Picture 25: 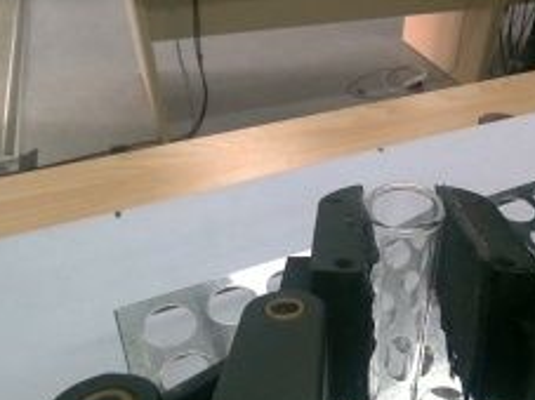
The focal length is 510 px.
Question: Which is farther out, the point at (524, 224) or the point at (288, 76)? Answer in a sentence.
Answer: The point at (288, 76), it's more distant.

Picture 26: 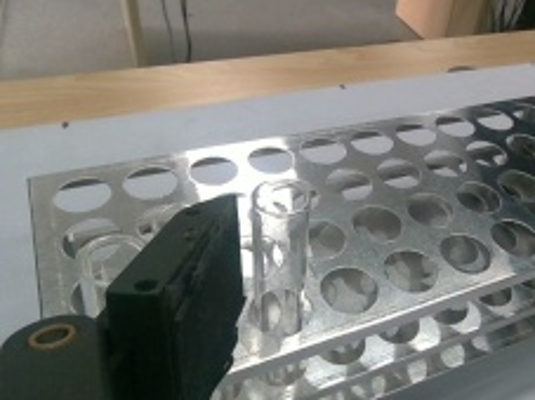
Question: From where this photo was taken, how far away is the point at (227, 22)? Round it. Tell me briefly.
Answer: Estimated at 7 feet.

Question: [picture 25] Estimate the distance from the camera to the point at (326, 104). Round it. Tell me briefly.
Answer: Estimated at 6 feet.

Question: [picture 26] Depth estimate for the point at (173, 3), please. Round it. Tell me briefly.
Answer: Roughly 5 feet.

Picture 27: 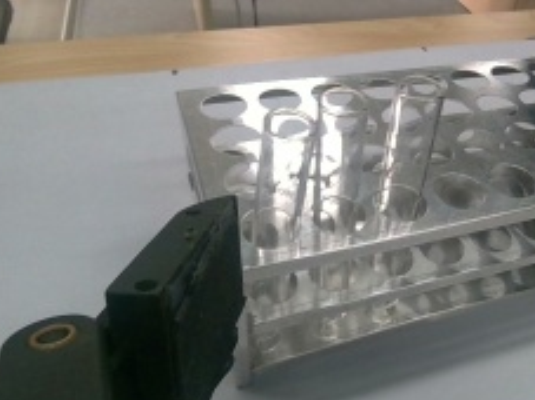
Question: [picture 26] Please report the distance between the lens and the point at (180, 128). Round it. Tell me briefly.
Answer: 1 foot, roughly.

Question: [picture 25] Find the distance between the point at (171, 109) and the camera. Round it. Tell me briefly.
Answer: About 6 feet.

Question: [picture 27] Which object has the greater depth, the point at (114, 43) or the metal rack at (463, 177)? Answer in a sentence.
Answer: The farther one is the point at (114, 43).

